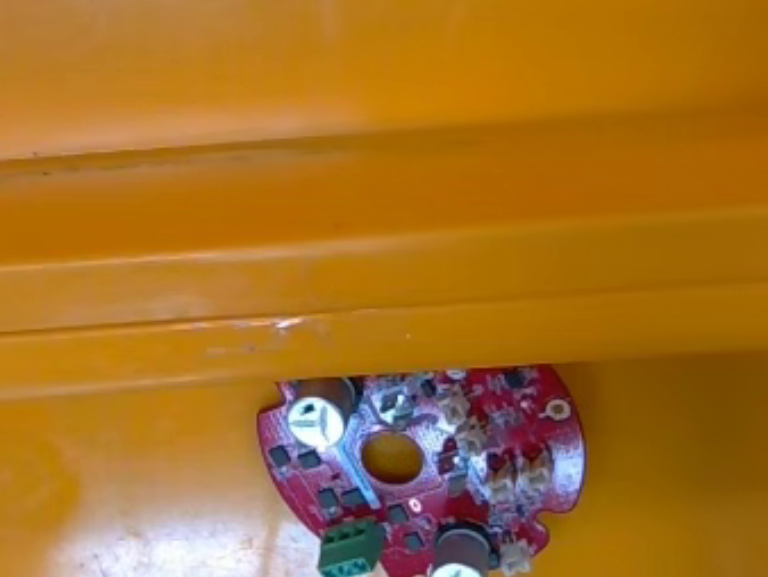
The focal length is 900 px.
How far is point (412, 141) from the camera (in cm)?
22.6
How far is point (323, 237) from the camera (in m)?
0.17
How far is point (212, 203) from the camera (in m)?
0.20
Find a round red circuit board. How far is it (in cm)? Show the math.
Position in the image: (494, 455)
Endpoints: (279, 489), (584, 463)
Apparent size = √((584 - 279)² + (489 - 463)²) = 306 px
Real size ≈ 8.9 cm
Distance from the camera = focal length × real size / apparent size = 900 × 8.9 / 306 = 26.2 cm
